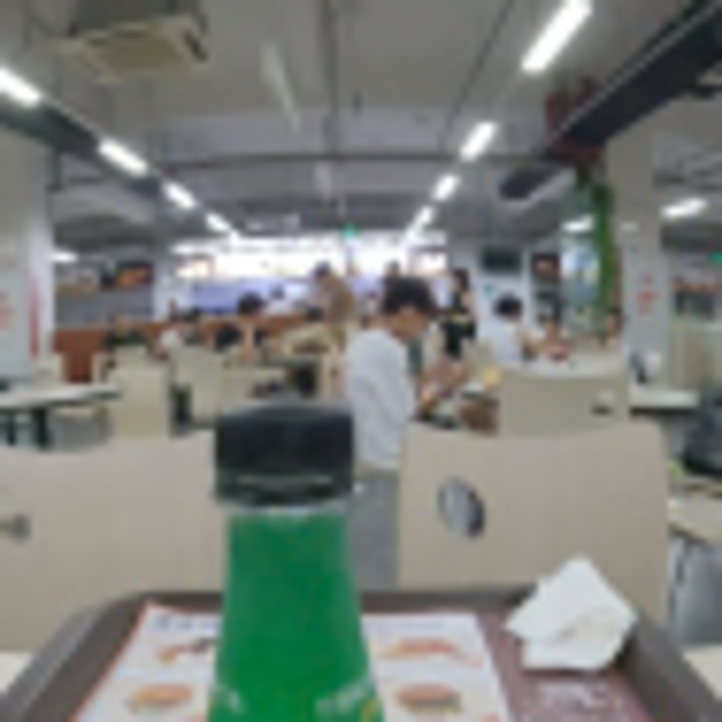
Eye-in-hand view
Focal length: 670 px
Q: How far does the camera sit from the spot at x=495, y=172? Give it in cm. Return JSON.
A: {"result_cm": 779.4}
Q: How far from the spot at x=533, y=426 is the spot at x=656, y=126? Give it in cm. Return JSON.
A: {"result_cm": 579.4}
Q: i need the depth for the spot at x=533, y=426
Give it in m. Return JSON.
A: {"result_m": 1.668}
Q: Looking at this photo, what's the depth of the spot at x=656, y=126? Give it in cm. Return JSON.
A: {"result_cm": 610.5}
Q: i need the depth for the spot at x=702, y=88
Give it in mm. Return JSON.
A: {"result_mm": 4469}
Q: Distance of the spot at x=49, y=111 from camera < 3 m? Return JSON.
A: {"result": false}
